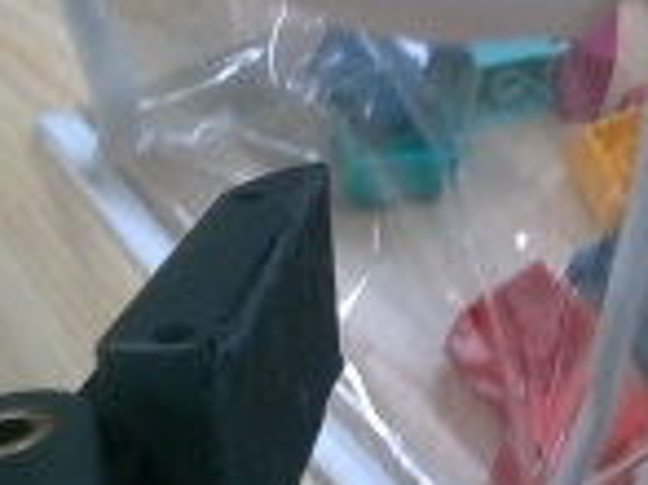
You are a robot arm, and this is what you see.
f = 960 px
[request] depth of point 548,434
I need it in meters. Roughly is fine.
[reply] 0.22 meters
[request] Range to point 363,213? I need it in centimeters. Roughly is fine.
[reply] 29 centimeters
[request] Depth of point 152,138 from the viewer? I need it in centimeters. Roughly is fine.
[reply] 30 centimeters
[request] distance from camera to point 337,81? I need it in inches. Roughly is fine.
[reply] 11 inches
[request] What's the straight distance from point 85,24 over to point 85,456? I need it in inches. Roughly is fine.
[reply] 7 inches
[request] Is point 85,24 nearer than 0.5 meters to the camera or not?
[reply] Yep
